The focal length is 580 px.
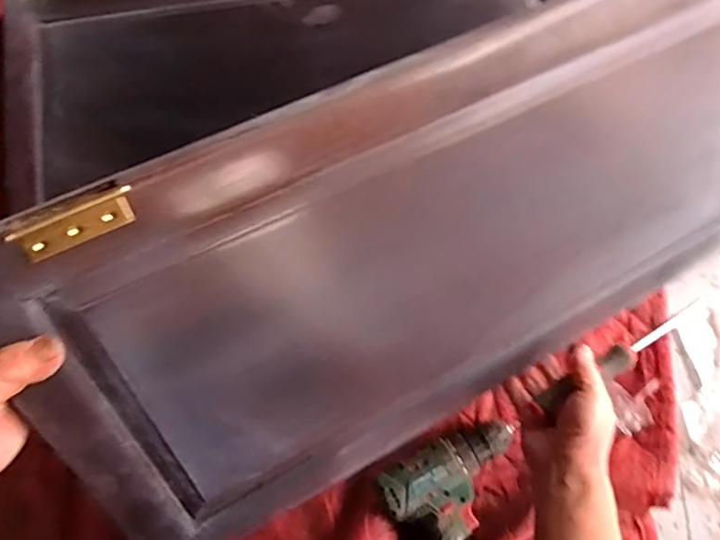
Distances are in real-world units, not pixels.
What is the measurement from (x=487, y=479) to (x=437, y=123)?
41.8 cm

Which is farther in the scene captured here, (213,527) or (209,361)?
(213,527)

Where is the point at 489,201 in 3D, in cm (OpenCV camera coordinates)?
(10.8, -5.7, 47.8)

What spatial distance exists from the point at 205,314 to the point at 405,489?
32.1cm

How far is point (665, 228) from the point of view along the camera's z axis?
587 millimetres

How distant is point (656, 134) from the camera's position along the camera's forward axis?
1.741 ft

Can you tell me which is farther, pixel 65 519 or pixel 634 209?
pixel 65 519

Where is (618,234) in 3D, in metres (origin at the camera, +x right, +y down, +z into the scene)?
(0.254, -0.035, 0.566)

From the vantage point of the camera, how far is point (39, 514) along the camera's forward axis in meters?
0.679

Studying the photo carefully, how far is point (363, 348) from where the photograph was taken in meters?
0.493

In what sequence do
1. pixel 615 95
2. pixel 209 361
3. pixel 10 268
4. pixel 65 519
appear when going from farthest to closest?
pixel 65 519, pixel 615 95, pixel 209 361, pixel 10 268

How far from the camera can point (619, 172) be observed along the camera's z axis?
21.05 inches

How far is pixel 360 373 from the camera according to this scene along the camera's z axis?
19.82 inches

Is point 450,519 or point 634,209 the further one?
point 450,519

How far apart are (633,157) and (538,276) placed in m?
0.140

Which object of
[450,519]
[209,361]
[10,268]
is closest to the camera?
[10,268]

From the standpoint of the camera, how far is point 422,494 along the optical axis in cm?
61.3

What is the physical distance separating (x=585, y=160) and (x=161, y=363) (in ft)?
1.270

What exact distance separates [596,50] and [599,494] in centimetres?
35.2

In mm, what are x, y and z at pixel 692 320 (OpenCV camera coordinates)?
(385, 57, 670)

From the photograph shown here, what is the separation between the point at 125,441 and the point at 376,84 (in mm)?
309

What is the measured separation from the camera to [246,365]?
444 mm

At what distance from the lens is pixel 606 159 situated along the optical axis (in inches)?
20.41
